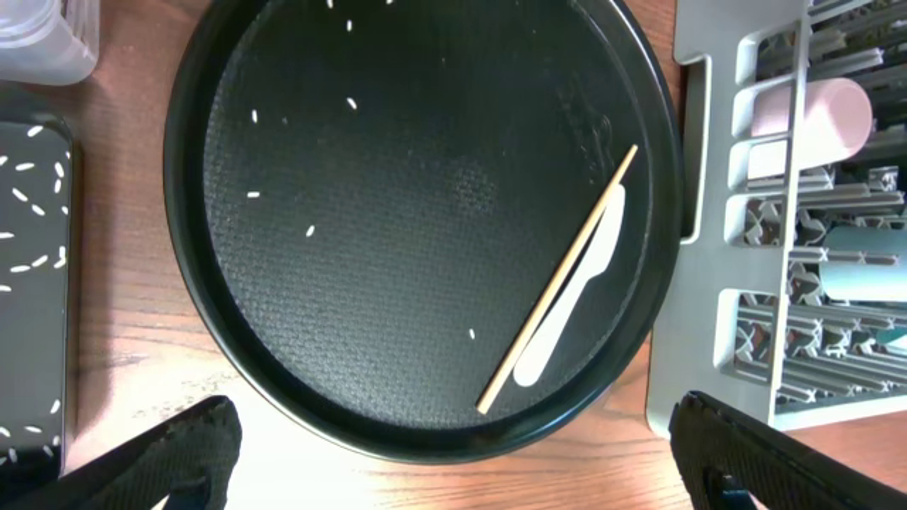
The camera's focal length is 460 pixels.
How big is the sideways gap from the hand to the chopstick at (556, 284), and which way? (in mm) Right: 74 mm.
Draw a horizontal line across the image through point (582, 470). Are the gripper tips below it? No.
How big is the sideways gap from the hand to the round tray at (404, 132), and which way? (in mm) Left: 33 mm.
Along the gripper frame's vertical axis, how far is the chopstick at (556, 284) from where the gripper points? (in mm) Down: 97 mm.
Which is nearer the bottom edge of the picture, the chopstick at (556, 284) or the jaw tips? The jaw tips.
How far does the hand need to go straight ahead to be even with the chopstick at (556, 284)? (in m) Roughly 0.228 m.
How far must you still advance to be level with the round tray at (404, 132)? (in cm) Roughly 22.8 cm.
